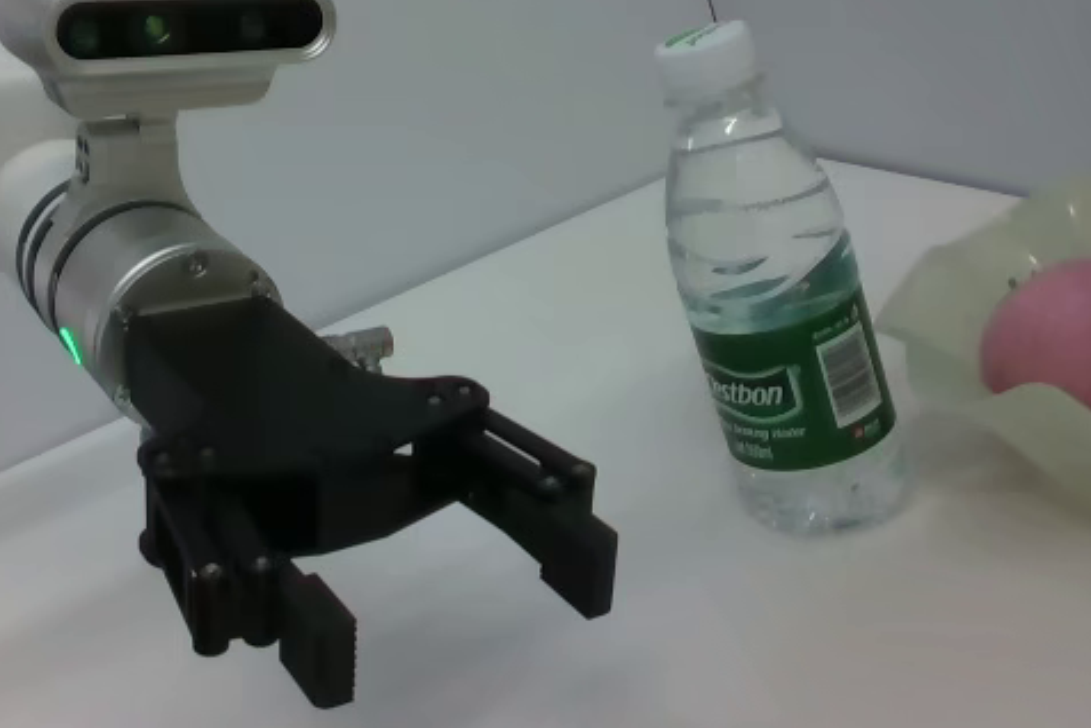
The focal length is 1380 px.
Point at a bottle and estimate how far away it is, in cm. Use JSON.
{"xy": [765, 271], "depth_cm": 45.4}
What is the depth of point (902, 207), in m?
0.760
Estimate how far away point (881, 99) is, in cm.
79.1
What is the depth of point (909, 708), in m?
0.396
